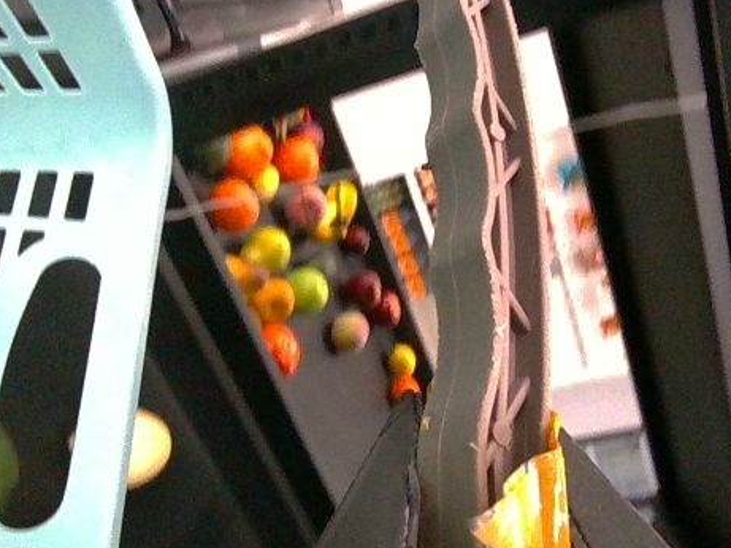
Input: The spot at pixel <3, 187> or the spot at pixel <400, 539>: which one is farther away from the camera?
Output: The spot at pixel <3, 187>.
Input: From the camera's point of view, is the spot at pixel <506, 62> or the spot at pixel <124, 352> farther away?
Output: The spot at pixel <124, 352>.
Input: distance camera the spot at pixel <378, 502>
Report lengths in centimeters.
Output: 7.3 cm.
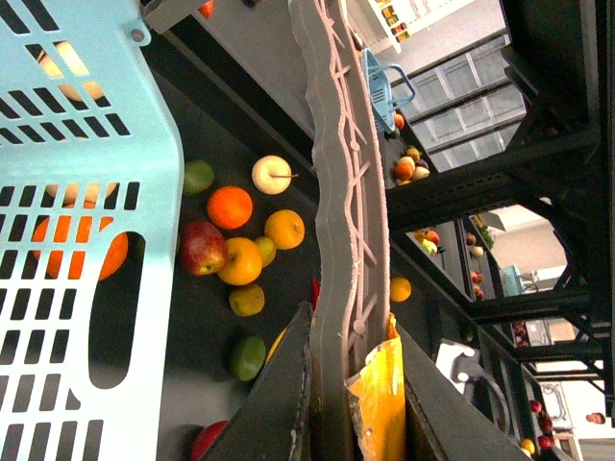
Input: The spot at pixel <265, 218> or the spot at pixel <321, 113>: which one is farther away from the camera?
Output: The spot at pixel <265, 218>.
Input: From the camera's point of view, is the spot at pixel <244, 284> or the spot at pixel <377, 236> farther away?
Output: The spot at pixel <244, 284>.
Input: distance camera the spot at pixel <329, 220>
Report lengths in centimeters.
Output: 8.3 cm.
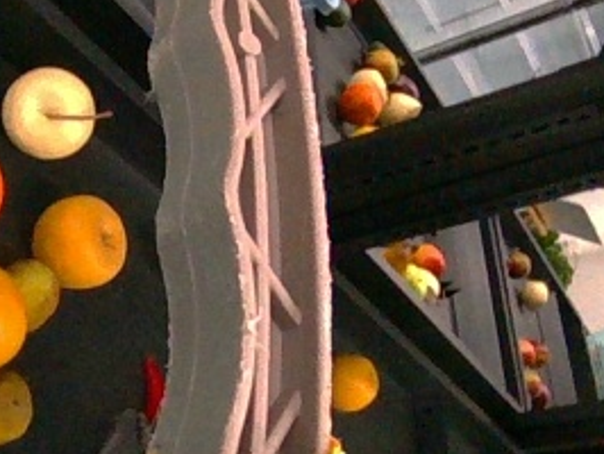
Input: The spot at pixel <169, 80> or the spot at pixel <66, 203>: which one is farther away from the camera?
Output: The spot at pixel <66, 203>.
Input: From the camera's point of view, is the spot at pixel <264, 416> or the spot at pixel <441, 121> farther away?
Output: The spot at pixel <441, 121>.
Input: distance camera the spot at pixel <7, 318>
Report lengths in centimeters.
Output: 62.4 cm.
